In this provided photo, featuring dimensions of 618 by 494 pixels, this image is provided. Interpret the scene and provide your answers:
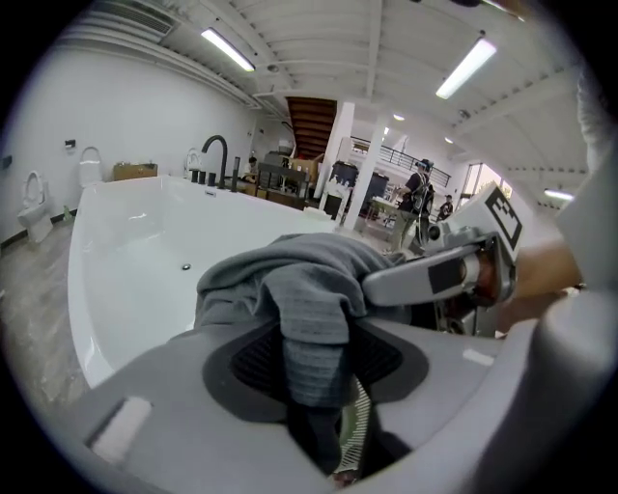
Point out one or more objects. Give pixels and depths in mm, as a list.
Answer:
- crumpled grey waffle-weave cloth (299,289): 90 mm

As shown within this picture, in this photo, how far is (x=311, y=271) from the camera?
9.8cm

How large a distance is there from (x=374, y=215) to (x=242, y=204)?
2.601m

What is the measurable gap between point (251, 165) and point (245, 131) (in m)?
1.050

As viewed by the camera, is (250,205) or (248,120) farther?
(248,120)

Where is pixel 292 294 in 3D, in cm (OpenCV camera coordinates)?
(-1.3, 3.1, 8.9)

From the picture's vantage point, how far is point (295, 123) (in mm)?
3296

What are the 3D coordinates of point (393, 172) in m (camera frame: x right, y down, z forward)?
(4.034, -3.709, 6.316)

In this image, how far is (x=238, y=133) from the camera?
3191 millimetres

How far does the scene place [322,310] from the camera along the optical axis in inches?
3.38

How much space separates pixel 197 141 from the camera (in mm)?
2235

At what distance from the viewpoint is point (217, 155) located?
2.905 metres

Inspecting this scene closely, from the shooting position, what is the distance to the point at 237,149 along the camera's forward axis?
339.5 centimetres

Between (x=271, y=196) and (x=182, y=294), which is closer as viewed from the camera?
(x=182, y=294)

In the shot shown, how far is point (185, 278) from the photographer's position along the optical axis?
0.640 meters

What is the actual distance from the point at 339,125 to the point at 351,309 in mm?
3703

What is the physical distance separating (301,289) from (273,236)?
1.895 ft

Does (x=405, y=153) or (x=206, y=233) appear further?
(x=405, y=153)
